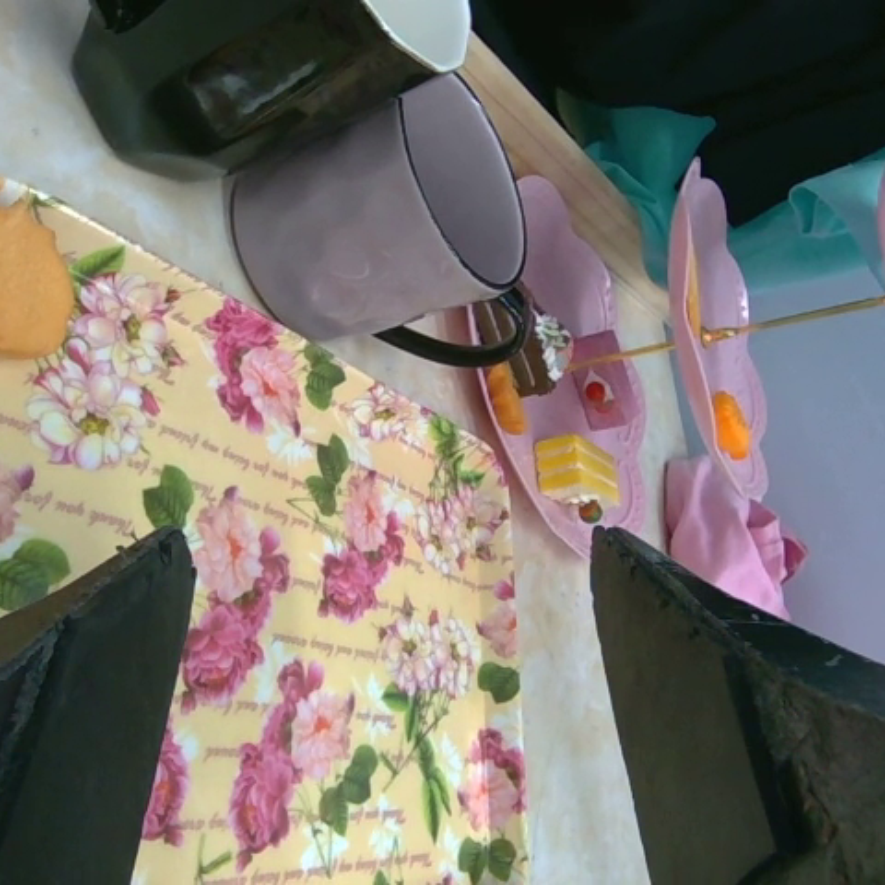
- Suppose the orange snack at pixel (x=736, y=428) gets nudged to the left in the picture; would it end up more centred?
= yes
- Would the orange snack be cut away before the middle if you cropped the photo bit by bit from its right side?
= yes
